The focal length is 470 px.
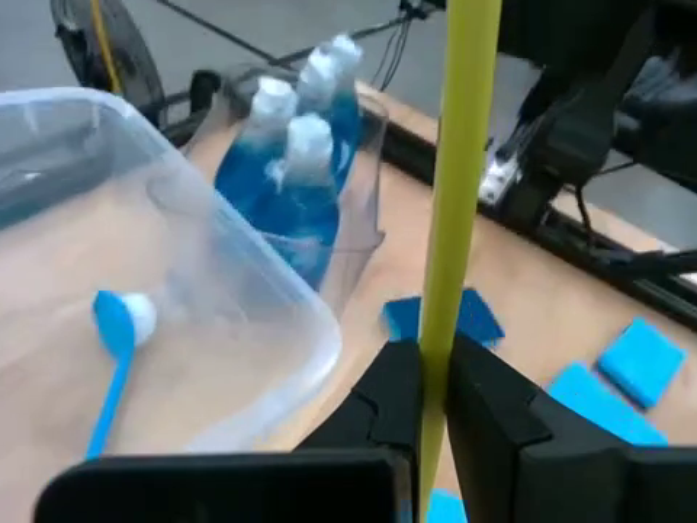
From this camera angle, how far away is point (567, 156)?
50.7cm

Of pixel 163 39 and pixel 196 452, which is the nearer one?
pixel 196 452

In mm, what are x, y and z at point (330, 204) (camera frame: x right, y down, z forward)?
(-13, -42, 350)

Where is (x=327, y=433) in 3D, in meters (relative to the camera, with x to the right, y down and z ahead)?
(-0.003, 0.023, 0.063)

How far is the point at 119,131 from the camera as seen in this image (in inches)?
12.13

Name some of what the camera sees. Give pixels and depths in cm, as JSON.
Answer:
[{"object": "blue brush", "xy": [116, 326], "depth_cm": 32.9}]

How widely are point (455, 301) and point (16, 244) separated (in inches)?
16.35

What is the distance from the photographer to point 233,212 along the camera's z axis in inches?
10.41

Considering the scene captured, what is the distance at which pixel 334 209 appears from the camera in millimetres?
361

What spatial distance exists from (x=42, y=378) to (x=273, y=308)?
0.608 feet

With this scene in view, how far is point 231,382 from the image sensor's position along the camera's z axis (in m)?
0.35

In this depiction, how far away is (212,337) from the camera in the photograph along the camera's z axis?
1.220 feet

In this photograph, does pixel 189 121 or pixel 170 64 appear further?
pixel 170 64

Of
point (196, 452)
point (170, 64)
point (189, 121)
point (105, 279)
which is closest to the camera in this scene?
point (196, 452)

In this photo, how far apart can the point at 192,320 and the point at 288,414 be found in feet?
0.70

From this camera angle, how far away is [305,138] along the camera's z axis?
0.31 metres

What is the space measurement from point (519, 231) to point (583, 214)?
0.08 meters

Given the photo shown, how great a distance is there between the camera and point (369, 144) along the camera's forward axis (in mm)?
505
